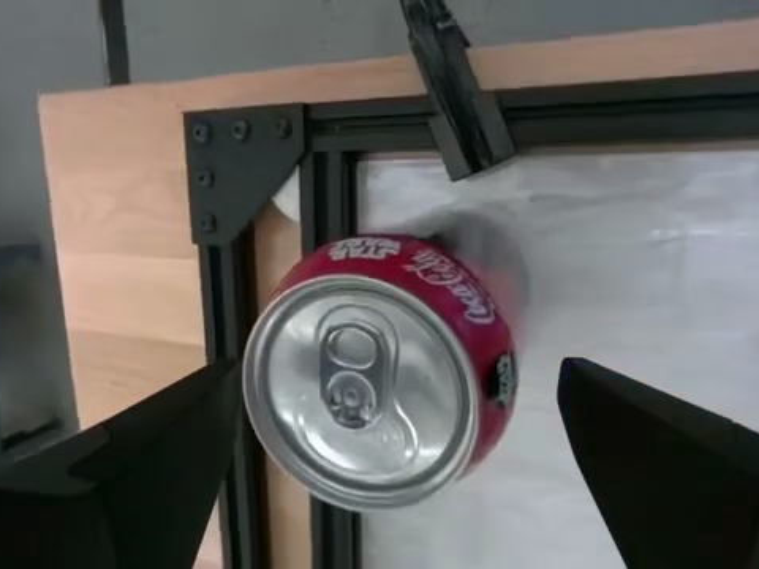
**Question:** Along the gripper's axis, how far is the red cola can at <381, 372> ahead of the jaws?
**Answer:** Estimated 3.9 cm.

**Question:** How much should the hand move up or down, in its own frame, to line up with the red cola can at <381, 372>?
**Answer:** Shift 2.0 cm down.

